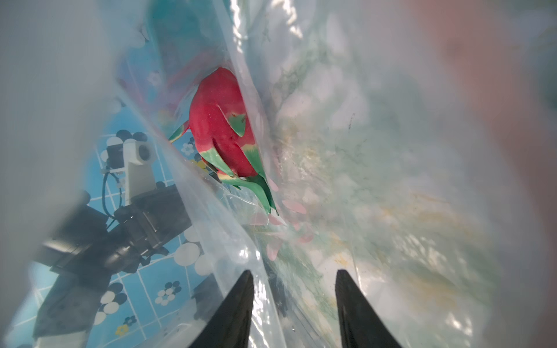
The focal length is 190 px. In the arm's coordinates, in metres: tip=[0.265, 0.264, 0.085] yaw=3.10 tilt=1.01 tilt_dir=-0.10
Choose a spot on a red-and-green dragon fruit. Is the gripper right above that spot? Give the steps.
Red-and-green dragon fruit: pixel (217, 123)
Where the gripper would land: (386, 224)
Gap right in the picture ≈ -0.165 m
Gap up in the picture ≈ 0.042 m
Picture right, in the arm's axes = (cos(yaw), sin(yaw)) = (cos(3.10), sin(3.10)) = (-0.999, 0.042)
Picture up, in the arm's axes = (-sin(yaw), cos(yaw)) = (-0.042, -0.999)
Move = gap right * picture right + gap up * picture up = -0.165 * (-0.999, 0.042) + 0.042 * (-0.042, -0.999) = (0.163, -0.049) m
New position = tip + move = (0.265, 0.264) + (0.163, -0.049) = (0.428, 0.215) m
Length of the move = sqrt(0.163^2 + (-0.049)^2) = 0.170 m
Lined up (within 0.02 m)? 0.170 >= 0.02, so no
